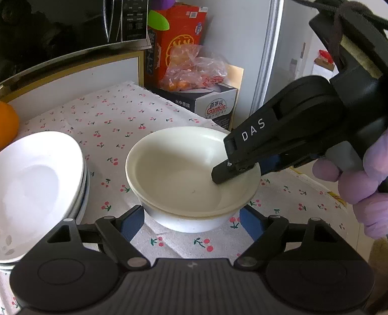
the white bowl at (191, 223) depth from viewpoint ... 11 centimeters
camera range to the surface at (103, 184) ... 20 centimeters
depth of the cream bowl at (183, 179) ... 18 centimeters
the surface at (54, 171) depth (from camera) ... 18 centimeters
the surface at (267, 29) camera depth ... 54 centimeters
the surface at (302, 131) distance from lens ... 10 centimeters
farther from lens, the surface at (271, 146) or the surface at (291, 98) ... The surface at (271, 146)
